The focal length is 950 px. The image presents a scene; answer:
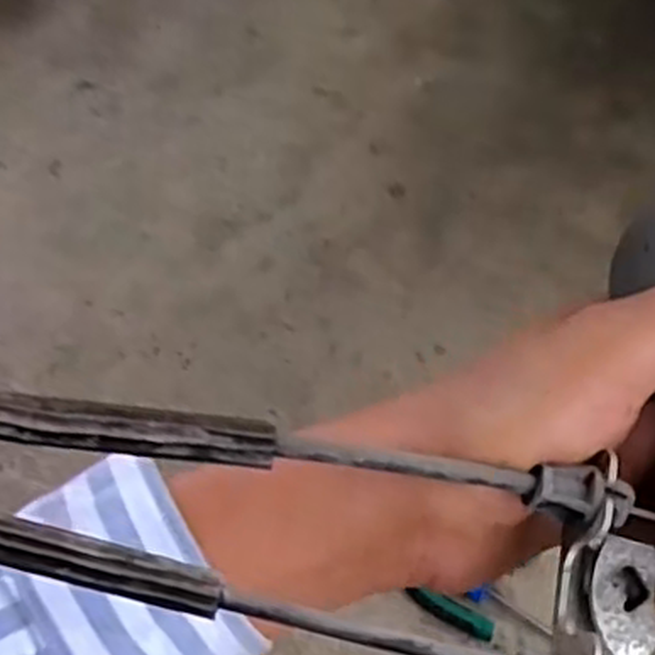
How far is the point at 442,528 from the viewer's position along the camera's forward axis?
0.764 ft

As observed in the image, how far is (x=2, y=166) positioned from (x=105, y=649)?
2.393 ft

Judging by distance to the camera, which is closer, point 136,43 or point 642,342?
point 642,342

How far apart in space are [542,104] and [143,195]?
360 millimetres

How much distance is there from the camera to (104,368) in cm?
77.8

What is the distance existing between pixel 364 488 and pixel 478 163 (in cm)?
65.2

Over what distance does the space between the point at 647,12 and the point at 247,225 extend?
42.6 centimetres

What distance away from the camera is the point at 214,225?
84.0cm

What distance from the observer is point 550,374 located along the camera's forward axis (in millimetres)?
221

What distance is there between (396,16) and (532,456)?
31.28 inches

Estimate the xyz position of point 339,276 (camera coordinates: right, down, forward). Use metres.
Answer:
(0.011, -0.039, 0.804)

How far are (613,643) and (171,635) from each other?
11.0 cm

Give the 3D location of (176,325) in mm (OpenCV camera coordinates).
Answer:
(-122, 2, 795)

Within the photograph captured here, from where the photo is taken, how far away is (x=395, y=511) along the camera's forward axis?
0.751 ft

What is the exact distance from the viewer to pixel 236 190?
2.816ft

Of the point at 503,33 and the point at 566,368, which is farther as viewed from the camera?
the point at 503,33

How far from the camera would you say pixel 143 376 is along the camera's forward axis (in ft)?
2.529

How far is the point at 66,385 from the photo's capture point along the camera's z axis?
0.775 meters

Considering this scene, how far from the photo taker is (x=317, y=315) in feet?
2.585

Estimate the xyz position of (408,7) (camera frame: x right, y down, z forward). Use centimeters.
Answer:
(7.9, -29.2, 94.7)
